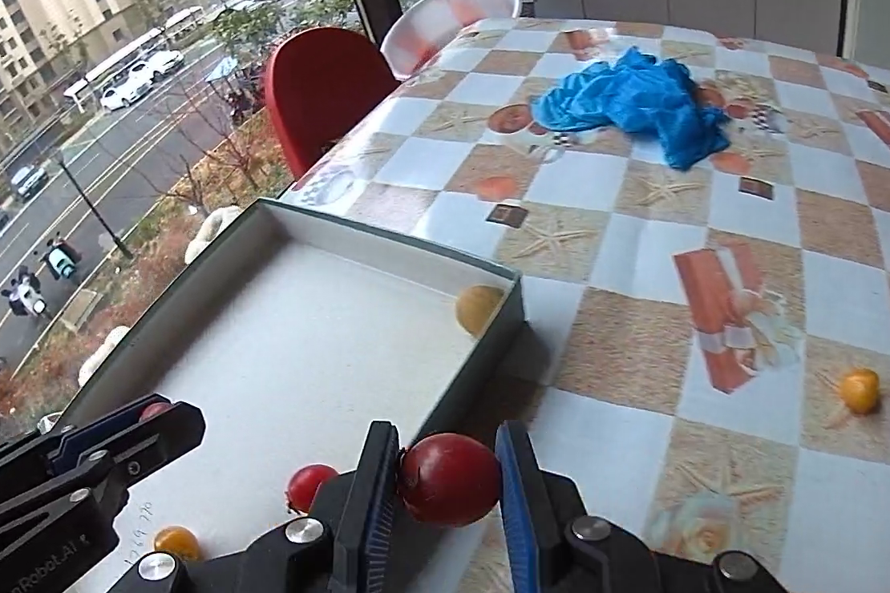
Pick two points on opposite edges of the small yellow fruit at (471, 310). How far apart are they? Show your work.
Actual size ~ 2.4 cm
Endpoints: (462, 326), (487, 285)
Size in the image = sqrt((487 - 462)**2 + (326 - 285)**2) = 48 px
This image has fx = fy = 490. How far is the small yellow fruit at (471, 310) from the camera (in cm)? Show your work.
Depth = focal length * actual size / size in the image = 490 * 2.4 / 48 = 24.5 cm
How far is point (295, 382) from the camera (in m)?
0.260
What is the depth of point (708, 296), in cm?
23.8
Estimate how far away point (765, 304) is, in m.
0.224
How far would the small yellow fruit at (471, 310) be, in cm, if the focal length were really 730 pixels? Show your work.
Depth = focal length * actual size / size in the image = 730 * 2.4 / 48 = 36.5 cm
